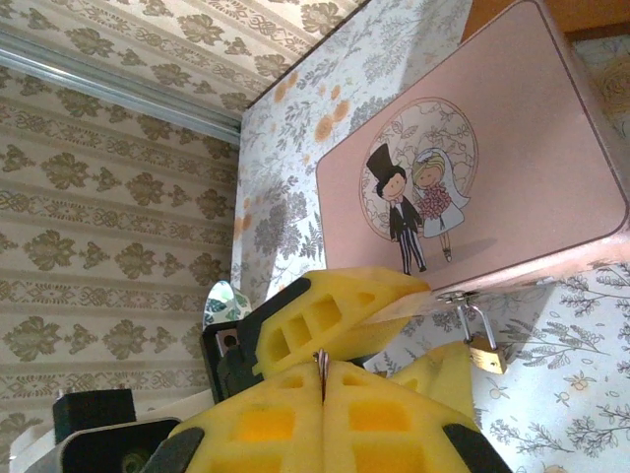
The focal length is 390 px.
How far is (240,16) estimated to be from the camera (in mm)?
587

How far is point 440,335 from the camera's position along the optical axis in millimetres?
362

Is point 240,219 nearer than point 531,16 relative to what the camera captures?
No

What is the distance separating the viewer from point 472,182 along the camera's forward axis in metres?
0.267

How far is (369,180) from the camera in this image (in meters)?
0.350

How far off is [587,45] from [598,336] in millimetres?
225

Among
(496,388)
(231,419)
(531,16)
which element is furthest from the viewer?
(496,388)

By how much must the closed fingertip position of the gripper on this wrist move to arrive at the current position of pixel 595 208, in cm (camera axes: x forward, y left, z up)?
(11.2, -14.8, 5.1)

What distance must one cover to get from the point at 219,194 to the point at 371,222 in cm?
57.5

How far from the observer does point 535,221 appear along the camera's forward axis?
229 millimetres

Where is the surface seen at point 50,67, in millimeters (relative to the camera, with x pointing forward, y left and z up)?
(655, 460, 290)

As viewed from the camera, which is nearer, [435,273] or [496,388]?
[435,273]

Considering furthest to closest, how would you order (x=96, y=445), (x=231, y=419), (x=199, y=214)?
1. (x=199, y=214)
2. (x=96, y=445)
3. (x=231, y=419)

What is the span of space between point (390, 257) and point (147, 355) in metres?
0.564

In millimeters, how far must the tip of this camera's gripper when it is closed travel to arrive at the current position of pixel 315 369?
10

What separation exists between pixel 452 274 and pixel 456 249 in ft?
0.057

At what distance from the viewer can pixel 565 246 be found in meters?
0.214

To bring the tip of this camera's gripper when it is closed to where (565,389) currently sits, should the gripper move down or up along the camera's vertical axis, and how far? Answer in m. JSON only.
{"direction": "down", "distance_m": 0.076}

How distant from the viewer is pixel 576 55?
253mm

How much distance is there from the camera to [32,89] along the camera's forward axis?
65.8 centimetres

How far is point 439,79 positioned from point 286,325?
25.4 cm

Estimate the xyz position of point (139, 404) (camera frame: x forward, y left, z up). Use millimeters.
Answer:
(670, 314, -296)

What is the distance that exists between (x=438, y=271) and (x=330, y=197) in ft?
0.496

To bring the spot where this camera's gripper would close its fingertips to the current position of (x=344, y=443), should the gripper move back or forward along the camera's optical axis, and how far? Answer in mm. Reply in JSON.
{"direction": "back", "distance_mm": 34}

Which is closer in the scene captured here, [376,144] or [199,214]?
[376,144]

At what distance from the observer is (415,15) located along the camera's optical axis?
45.8 cm

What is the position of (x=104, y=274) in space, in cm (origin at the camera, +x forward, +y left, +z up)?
(67.6, 37.8, -6.8)
